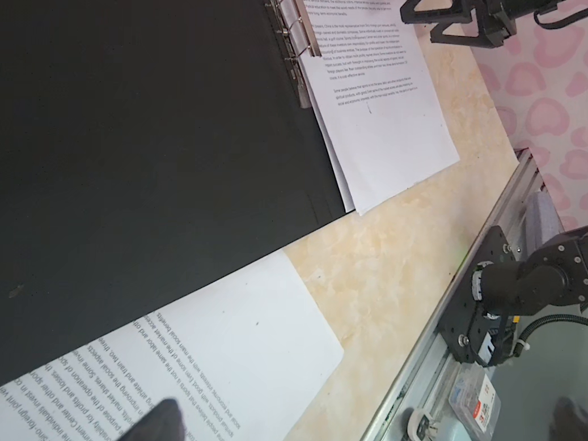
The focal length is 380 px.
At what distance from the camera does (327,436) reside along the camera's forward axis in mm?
327

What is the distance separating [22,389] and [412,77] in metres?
0.448

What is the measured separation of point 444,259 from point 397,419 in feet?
0.580

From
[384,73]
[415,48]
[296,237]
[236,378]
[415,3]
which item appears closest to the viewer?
[236,378]

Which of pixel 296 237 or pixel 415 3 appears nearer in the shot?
pixel 296 237

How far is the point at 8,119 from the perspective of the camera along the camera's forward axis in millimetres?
248

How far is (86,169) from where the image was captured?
10.39 inches

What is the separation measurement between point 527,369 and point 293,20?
527 millimetres

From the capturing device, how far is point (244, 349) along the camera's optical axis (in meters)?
0.301

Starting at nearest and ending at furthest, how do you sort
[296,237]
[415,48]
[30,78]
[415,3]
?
1. [30,78]
2. [296,237]
3. [415,3]
4. [415,48]

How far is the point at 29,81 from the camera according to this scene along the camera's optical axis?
0.256 metres

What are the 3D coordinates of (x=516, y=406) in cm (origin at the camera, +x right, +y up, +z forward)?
(30.2, -23.5, 47.7)

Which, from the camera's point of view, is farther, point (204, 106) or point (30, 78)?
point (204, 106)

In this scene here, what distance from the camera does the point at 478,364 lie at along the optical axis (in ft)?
1.344

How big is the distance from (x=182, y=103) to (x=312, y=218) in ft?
0.445

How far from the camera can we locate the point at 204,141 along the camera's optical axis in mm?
305

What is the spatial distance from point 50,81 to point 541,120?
26.70 inches

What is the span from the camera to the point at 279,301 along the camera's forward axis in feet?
1.057

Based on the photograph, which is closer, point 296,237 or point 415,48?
point 296,237

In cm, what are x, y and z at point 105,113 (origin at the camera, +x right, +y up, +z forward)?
(-11.9, 6.6, 27.4)

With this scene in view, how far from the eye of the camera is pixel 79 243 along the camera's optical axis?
0.843ft

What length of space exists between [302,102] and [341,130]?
0.048m

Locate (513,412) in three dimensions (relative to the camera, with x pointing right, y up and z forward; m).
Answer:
(0.291, -0.238, 0.468)
